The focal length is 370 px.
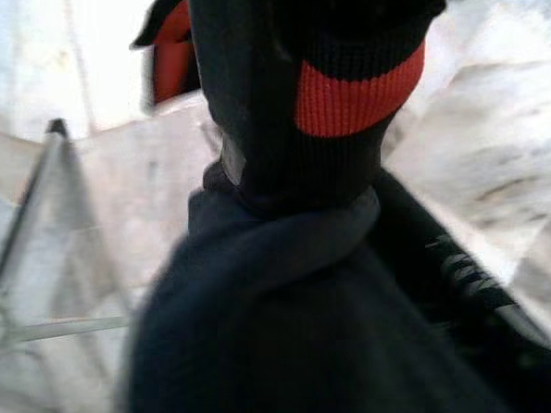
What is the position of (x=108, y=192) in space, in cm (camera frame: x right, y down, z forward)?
(-32.2, -2.8, 71.4)

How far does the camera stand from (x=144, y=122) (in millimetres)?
673

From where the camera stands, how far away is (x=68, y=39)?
25.18 inches

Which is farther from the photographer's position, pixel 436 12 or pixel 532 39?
pixel 532 39

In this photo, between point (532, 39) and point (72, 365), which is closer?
point (532, 39)

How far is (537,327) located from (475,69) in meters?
0.625

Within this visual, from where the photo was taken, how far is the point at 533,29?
0.609 m

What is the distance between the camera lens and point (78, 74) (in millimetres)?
654

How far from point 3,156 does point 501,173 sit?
93.6cm

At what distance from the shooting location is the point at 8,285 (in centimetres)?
48.2

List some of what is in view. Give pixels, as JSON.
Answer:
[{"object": "red band", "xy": [350, 94]}]

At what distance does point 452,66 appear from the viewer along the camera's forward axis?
62.8 cm

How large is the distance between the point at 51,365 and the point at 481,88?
3.464 feet

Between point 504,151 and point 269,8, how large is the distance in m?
0.731

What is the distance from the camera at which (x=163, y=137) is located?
0.680 meters

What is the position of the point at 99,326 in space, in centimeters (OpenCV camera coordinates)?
(-32.4, 22.1, 67.4)

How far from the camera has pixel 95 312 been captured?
79.7cm
